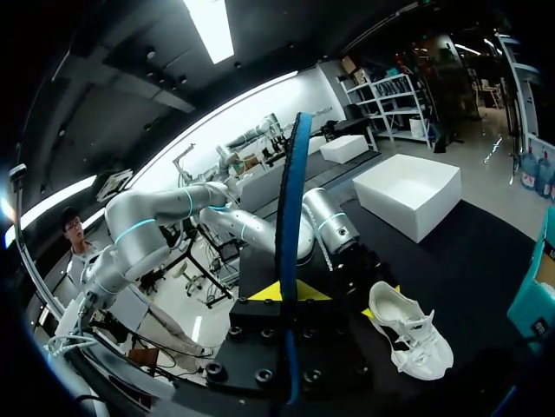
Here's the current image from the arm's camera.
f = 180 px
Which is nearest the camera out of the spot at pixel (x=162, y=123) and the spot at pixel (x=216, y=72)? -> The spot at pixel (x=216, y=72)
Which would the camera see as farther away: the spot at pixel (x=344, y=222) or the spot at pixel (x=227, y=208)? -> The spot at pixel (x=227, y=208)
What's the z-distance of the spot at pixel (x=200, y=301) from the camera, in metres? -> Roughly 2.03 m
